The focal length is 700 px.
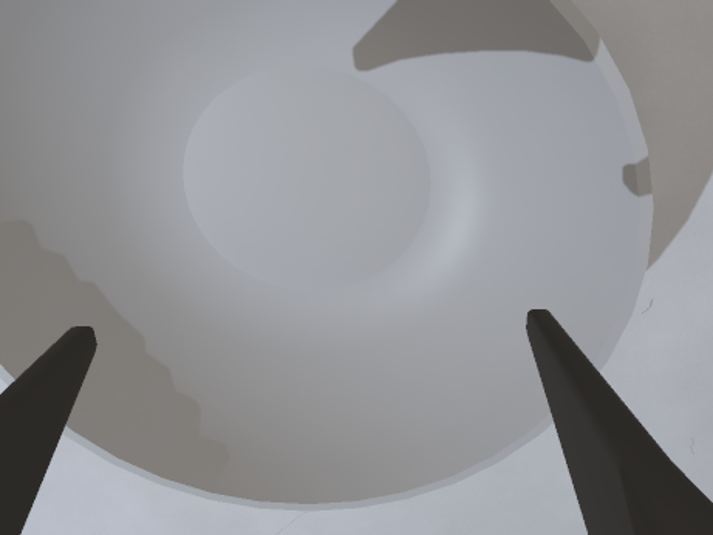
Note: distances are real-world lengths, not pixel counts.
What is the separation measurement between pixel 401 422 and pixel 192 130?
0.106m

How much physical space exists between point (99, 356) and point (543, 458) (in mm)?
162

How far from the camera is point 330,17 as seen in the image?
0.173 m

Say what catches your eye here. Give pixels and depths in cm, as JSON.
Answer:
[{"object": "bowl", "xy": [282, 181], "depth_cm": 20.2}]

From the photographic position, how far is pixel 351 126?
192 mm

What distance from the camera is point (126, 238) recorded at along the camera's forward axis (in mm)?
205

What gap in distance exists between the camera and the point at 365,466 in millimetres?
212

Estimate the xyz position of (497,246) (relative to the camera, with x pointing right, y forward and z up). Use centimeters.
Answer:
(4.1, 20.0, 0.6)

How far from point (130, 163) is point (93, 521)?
0.164m

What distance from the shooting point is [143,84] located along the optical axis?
7.18 inches

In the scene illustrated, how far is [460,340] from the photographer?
211 mm

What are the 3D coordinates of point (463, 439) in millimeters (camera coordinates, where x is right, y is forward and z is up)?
(31, 203, -50)

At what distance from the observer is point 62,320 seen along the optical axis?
19.8cm

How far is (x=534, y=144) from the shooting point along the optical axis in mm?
176
